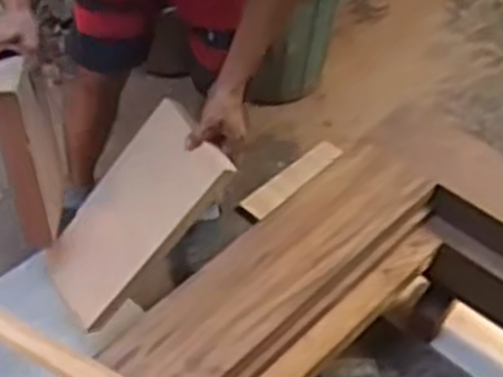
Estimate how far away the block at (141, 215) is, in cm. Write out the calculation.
Opposite edges: (209, 144), (78, 322)
True size ~ 38.8 cm
Size in the image = sqrt((209 - 78)**2 + (322 - 144)**2) = 221 px
Focal length ~ 900 px
Depth = focal length * true size / size in the image = 900 * 38.8 / 221 = 158.0 cm
